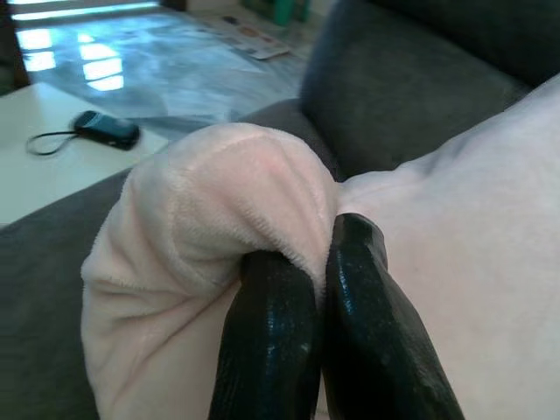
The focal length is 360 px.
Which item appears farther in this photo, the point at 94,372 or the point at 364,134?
the point at 364,134

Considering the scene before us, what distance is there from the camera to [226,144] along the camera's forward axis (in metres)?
0.077

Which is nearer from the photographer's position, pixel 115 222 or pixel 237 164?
pixel 237 164

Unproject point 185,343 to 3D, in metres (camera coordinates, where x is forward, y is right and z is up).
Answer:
(0.107, -0.029, -0.040)

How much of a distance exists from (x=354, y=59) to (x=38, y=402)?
474 millimetres

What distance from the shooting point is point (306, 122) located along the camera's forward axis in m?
0.527

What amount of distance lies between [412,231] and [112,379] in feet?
0.359

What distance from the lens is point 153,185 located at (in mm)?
78

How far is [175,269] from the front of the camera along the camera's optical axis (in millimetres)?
85

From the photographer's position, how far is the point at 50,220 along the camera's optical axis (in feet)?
0.965

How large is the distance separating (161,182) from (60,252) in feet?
0.807

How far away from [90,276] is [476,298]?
12.2 centimetres

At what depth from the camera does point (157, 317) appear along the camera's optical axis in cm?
10.8

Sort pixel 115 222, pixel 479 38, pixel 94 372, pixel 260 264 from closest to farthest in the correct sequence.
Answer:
pixel 260 264, pixel 115 222, pixel 94 372, pixel 479 38

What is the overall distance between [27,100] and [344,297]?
92.8 centimetres

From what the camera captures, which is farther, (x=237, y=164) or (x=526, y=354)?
(x=526, y=354)

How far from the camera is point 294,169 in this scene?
0.260ft

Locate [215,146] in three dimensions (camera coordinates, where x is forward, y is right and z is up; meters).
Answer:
(0.077, -0.014, 0.014)

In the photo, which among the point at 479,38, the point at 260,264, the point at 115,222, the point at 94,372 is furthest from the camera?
the point at 479,38

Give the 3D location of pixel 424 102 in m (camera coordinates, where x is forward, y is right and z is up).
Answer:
(0.439, 0.180, 0.135)

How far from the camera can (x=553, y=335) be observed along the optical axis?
0.362ft

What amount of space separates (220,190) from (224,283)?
0.030 meters

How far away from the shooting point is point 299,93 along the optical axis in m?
0.552
